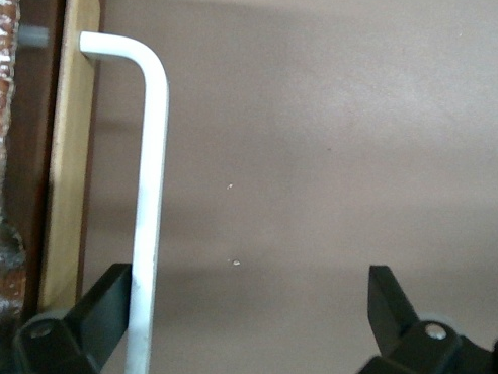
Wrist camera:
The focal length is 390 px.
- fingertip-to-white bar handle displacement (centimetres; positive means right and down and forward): [-5.1, -9.6, -2.2]
